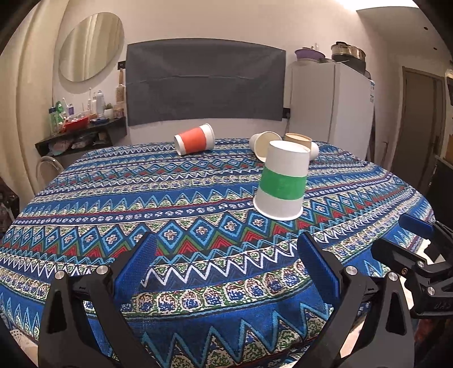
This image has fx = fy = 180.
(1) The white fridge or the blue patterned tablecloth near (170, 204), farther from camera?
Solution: The white fridge
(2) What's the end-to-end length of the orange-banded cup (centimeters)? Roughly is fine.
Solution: 10cm
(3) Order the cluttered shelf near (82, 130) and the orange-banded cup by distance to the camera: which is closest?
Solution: The orange-banded cup
